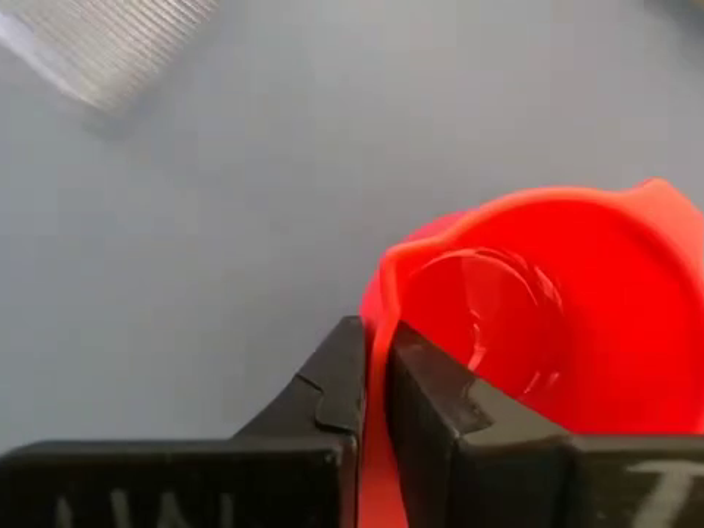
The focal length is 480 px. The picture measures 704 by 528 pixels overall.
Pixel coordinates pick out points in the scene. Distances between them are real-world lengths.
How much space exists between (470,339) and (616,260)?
4.5 centimetres

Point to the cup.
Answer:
[376,385]

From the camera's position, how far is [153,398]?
18.0cm

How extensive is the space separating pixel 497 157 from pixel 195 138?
0.405 feet

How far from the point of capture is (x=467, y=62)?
19.8 centimetres

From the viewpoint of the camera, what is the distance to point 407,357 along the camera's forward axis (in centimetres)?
8.5

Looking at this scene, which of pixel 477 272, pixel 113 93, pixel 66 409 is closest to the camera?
pixel 477 272

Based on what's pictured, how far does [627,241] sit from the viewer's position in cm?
12.8

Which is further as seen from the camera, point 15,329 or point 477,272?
point 15,329

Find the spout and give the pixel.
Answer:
[662, 198]

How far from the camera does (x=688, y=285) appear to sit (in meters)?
0.126

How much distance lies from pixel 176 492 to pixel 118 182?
0.190 m

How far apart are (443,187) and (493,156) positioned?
0.92 inches

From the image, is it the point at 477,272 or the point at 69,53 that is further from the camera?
the point at 69,53

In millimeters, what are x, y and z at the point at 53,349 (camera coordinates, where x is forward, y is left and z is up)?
(186, 119, -34)

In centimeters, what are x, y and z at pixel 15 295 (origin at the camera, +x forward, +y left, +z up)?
(19.0, 13.8, -1.3)

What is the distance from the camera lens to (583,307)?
0.455 feet

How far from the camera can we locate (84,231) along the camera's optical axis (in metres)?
0.194

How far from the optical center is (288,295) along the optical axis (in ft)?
0.606
